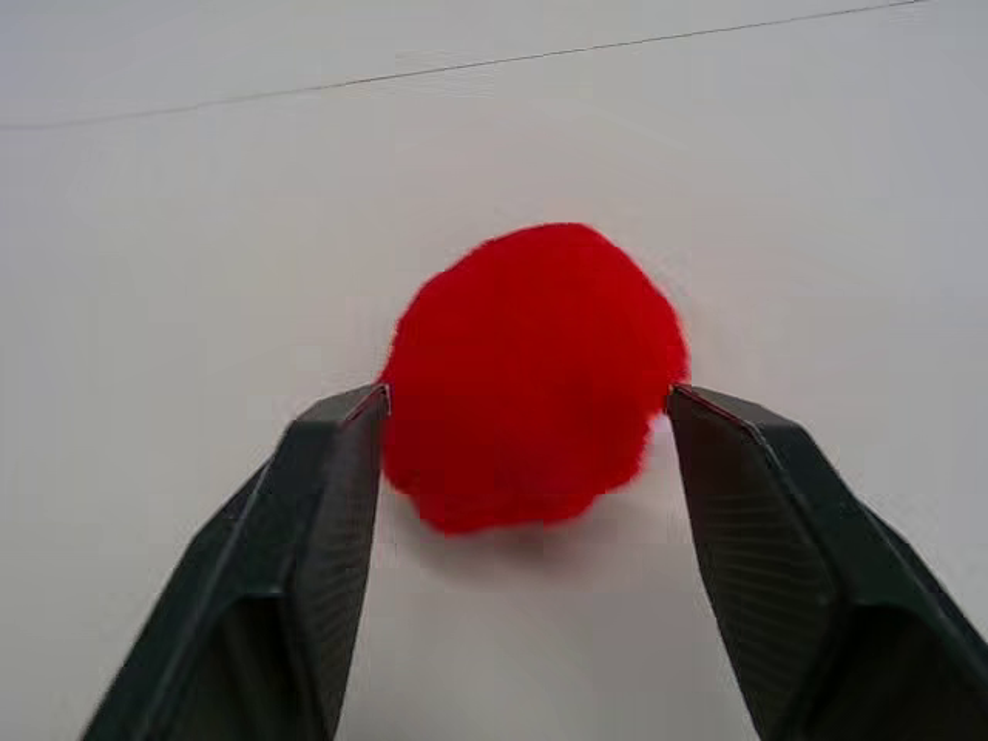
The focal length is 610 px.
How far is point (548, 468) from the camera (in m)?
0.10
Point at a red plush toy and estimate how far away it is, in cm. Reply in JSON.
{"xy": [531, 371], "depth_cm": 10.5}
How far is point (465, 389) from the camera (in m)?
0.11
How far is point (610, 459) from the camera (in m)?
0.10
